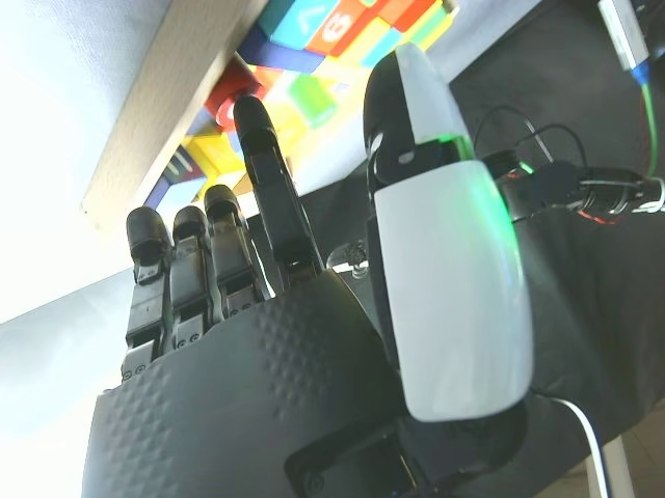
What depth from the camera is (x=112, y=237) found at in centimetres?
18.0
